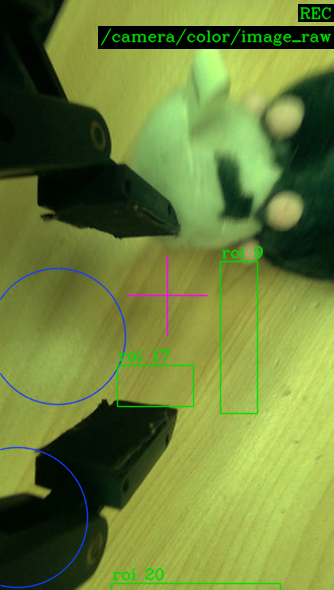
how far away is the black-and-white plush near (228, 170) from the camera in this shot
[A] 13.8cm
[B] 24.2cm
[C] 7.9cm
C

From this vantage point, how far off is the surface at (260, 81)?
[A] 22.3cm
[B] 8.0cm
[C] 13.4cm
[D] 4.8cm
C

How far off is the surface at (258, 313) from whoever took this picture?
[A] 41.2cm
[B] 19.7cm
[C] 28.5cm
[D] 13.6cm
D

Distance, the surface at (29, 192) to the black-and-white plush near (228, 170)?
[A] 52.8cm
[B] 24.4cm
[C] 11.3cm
C

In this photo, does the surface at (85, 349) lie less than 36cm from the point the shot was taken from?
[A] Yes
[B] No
A

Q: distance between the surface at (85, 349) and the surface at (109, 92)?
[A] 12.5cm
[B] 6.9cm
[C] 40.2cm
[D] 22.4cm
A

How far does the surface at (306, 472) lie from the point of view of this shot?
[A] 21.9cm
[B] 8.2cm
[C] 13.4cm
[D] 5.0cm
C

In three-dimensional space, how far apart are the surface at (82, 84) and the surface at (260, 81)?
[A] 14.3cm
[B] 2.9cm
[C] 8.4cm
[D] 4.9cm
C

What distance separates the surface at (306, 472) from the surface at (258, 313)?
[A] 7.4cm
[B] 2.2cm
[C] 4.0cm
A

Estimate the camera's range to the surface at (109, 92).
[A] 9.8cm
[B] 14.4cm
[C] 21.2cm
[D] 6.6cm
B

